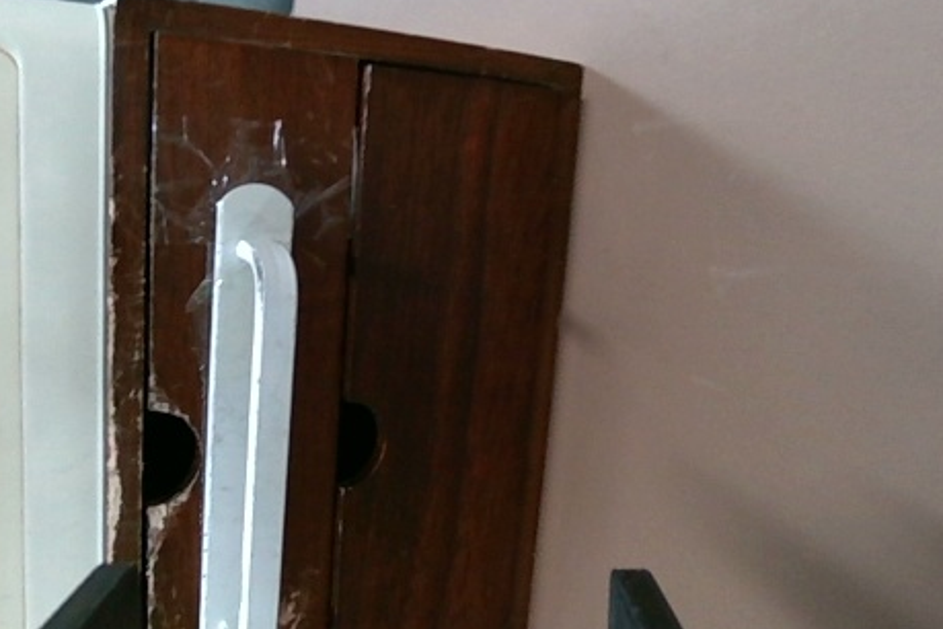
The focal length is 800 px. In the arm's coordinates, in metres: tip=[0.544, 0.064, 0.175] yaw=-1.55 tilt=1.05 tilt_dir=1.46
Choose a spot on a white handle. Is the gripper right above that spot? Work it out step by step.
White handle: at (253, 278)
Where the gripper would land: (879, 427)
Offset right in the picture ~ -0.154 m
Offset up in the picture ~ 0.048 m
Picture right, in the arm's axes = (cos(yaw), sin(yaw)) = (cos(-1.55), sin(-1.55)) = (0.021, -1.000)
Picture up, in the arm's axes = (-sin(yaw), cos(yaw)) = (1.000, 0.021)
Move = offset right * picture right + offset up * picture up = -0.154 * (0.021, -1.000) + 0.048 * (1.000, 0.021) = (0.045, 0.155) m
New position = tip + move = (0.544, 0.064) + (0.045, 0.155) = (0.589, 0.219) m
Distance to move = sqrt(0.045**2 + 0.155**2) = 0.161 m
Lined up (within 0.02 m)? 0.161 >= 0.02, so no
